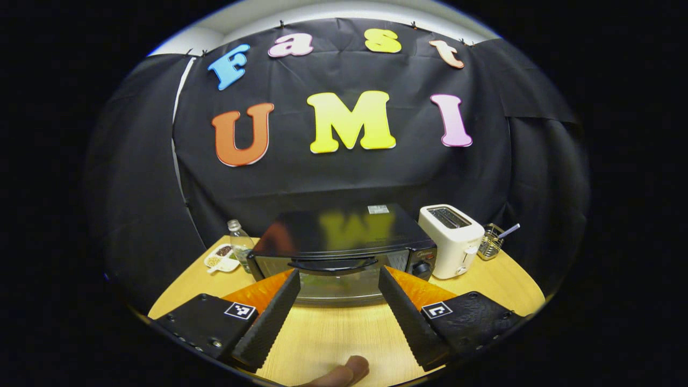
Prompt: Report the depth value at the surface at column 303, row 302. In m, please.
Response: 0.297

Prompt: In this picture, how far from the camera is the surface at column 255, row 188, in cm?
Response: 65.7

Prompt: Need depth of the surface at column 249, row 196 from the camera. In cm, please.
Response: 66.5

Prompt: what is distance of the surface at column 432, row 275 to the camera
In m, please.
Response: 0.355

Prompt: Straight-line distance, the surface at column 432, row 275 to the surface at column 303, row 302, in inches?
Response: 12.7

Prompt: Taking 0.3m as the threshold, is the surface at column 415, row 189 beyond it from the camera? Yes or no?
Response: Yes

